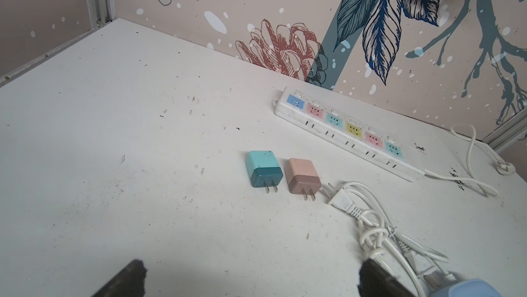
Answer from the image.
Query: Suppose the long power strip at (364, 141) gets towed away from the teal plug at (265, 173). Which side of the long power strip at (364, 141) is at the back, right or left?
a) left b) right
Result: a) left
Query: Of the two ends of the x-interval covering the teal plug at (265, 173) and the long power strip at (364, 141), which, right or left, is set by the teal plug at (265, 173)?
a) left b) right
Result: a) left
